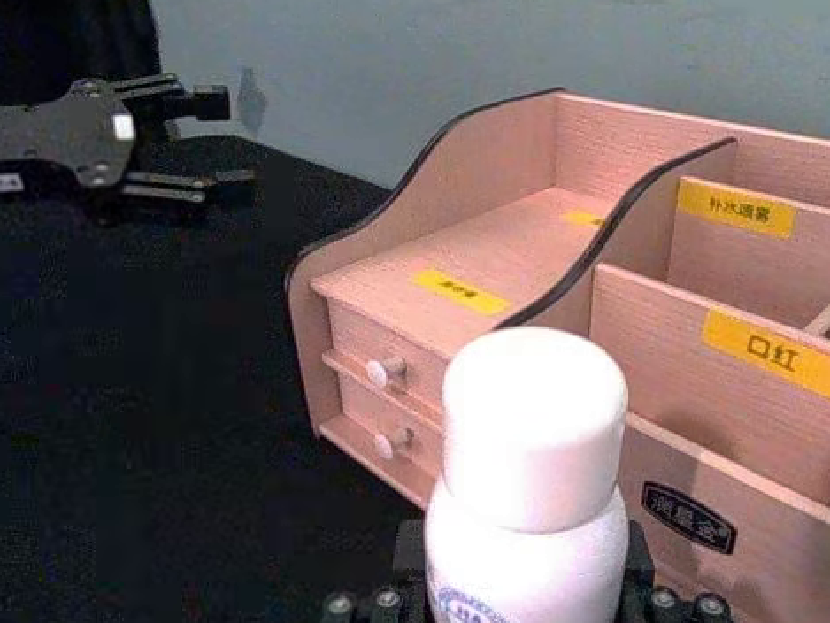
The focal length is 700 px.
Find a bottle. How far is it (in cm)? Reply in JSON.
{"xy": [524, 521], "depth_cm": 12.1}
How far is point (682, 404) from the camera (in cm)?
26.5
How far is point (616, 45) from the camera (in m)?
0.449
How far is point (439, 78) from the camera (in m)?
0.575
